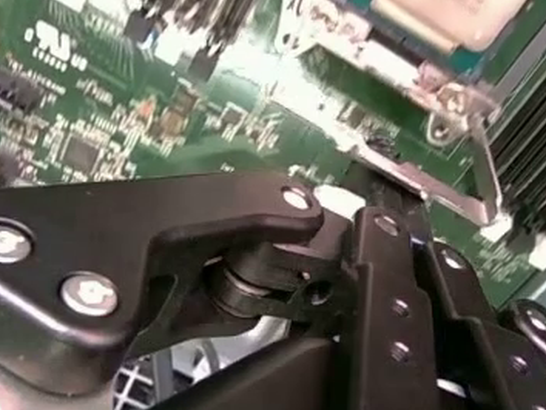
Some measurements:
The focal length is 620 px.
<question>Tell me how far into the scene the spot at pixel (532, 318) sits, measured from the camera. Answer in inches. Answer in a sentence.</question>
<answer>Along the camera's viewing axis, the spot at pixel (532, 318) is 4.5 inches out.</answer>
<question>How far back from the lens is the spot at pixel (469, 227), in inches? Answer in a sentence.</question>
<answer>The photo places the spot at pixel (469, 227) at a depth of 8.4 inches.</answer>
<question>From the spot at pixel (469, 227), how far is the spot at pixel (452, 305), in inches? Answer in a sentence.</question>
<answer>The vector from the spot at pixel (469, 227) to the spot at pixel (452, 305) has a length of 4.4 inches.</answer>
<question>Find the real distance, not the image one, between the spot at pixel (532, 318) and the spot at pixel (171, 154). Answer in inches. Answer in a sentence.</question>
<answer>The 3D distance between the spot at pixel (532, 318) and the spot at pixel (171, 154) comes to 5.5 inches.</answer>
<question>which is nearer, the spot at pixel (452, 305) or the spot at pixel (278, 54)
Answer in a sentence.</question>
<answer>Of the spot at pixel (452, 305) and the spot at pixel (278, 54), the one in front from the camera's view is the spot at pixel (452, 305).</answer>
